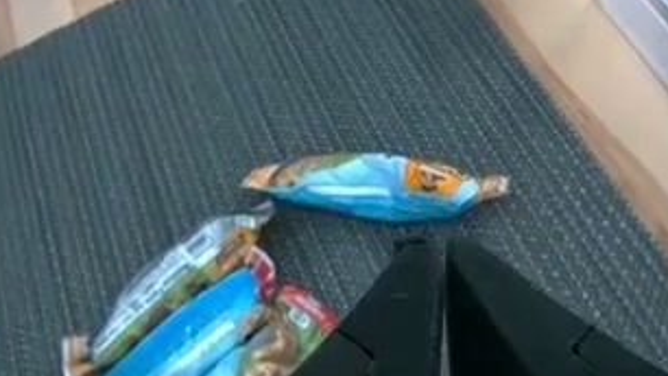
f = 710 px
Figure out whether the spot at pixel 422,18 or the spot at pixel 245,370 is nearer the camera.
spot at pixel 245,370
How far is the spot at pixel 533,116 to the spot at pixel 422,18 in centimeters?
9.9
I'd like the distance from the camera to the spot at pixel 533,116. Report lengths in centimeters.
38.6
For this image, determine the depth of the spot at pixel 383,195. Report lengths in centimeters.
36.9
The spot at pixel 153,160: how much farther than the spot at pixel 579,213 in centimeters?
8.4
what's the real distance the spot at pixel 339,132 to the spot at pixel 579,213
Report lengths in centimeters.
14.3
Could you estimate how far the spot at pixel 339,132 is from the camera in centimeters?
41.4
Distance, the spot at pixel 245,370 to the spot at pixel 383,195 in centimeters?
10.9
